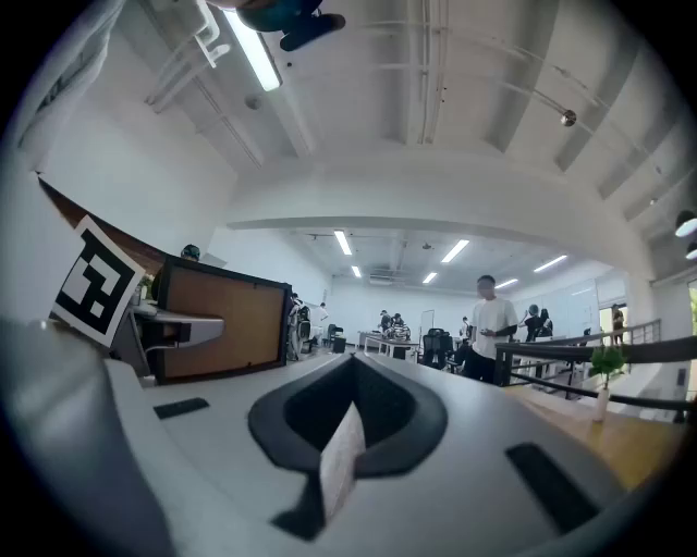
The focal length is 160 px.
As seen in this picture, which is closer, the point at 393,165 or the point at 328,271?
the point at 393,165

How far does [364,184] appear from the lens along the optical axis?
175.2 centimetres

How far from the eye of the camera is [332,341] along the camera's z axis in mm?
5172

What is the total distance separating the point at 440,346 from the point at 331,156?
3.721 meters

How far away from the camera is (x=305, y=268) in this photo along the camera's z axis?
4.557 m

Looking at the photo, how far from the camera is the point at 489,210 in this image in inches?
56.01

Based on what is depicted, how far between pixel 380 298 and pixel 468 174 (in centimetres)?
458.5

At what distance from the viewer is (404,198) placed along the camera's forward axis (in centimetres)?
161.6

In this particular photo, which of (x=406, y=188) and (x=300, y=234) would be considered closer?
(x=406, y=188)

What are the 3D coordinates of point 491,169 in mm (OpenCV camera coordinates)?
(1802, -1361, 1538)

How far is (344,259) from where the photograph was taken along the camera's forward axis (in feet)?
17.900

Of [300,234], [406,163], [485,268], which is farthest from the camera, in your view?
[485,268]

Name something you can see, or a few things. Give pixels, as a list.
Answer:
- thin pale strip (339, 462)

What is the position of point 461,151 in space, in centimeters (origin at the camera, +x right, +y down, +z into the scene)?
(145.0, -164.1, 166.9)

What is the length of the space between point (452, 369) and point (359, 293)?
4.104 meters

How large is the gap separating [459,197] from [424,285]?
14.552 feet

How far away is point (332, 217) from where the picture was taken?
5.625 feet

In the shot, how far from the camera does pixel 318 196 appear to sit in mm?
1818
